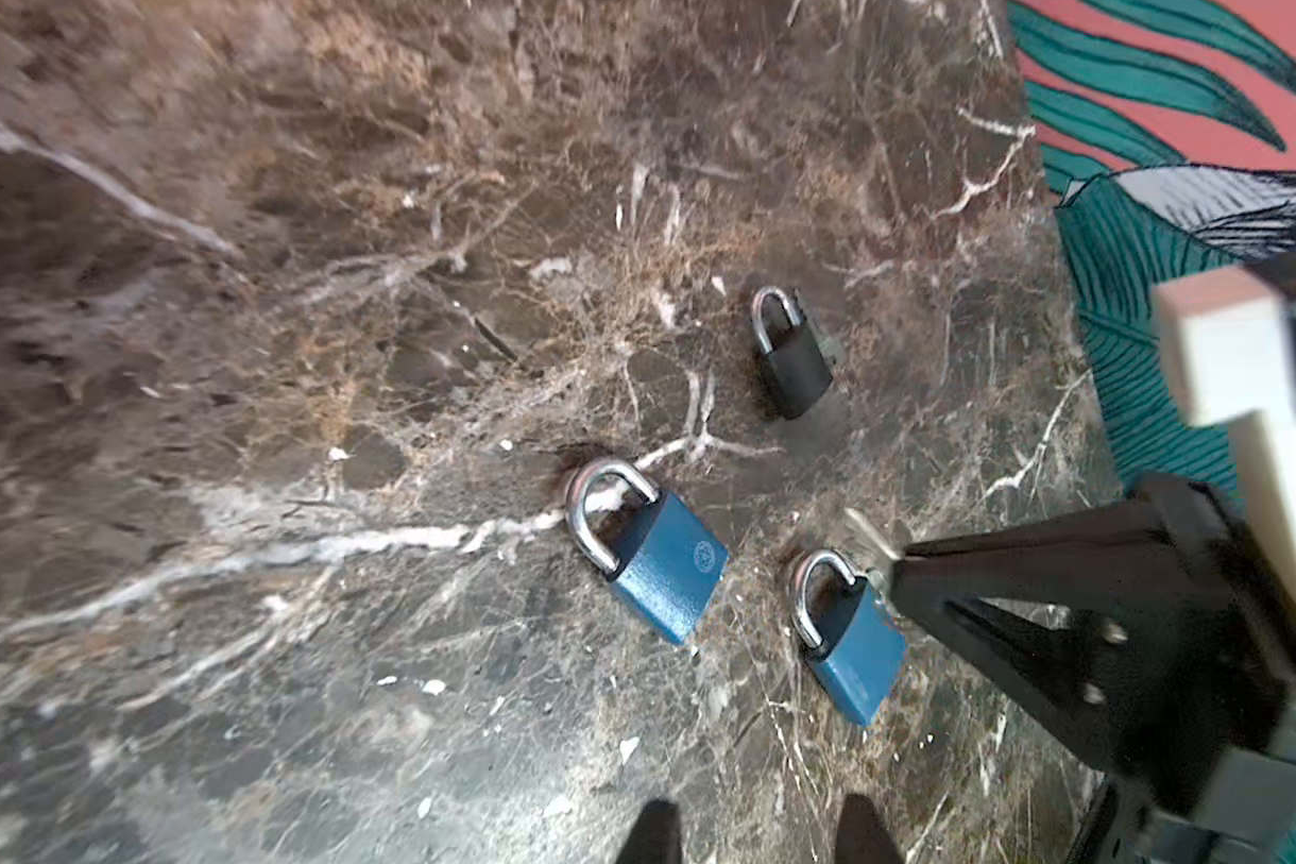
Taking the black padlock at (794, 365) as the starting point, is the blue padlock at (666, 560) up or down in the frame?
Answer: down
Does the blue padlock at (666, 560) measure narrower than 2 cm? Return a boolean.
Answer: False
